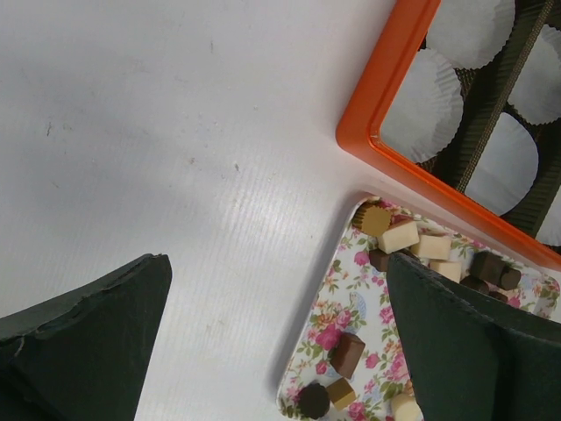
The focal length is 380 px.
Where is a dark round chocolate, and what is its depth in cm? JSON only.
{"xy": [314, 403], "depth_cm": 34.3}
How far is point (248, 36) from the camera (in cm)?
29.1
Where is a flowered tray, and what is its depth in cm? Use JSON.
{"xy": [350, 309], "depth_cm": 35.5}
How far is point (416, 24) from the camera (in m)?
0.28
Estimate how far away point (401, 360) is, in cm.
38.5
